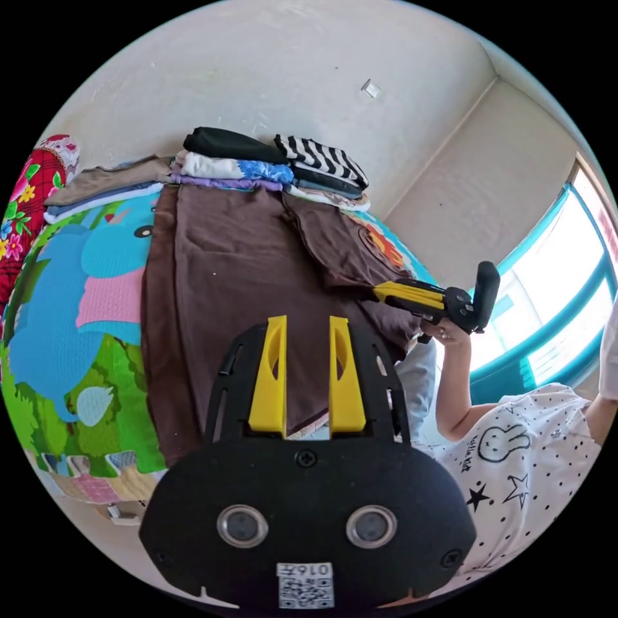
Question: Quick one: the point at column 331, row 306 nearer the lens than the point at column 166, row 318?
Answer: No

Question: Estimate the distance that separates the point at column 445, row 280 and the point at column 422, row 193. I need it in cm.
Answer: 92.0 cm

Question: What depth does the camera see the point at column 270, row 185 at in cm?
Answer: 55.1 cm

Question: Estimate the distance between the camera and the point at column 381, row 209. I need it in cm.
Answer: 162.9 cm

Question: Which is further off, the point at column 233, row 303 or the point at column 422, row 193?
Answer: The point at column 422, row 193

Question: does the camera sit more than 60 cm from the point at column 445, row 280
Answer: Yes

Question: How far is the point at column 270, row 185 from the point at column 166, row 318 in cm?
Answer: 59.2 cm

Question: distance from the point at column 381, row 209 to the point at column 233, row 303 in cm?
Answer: 194.0 cm

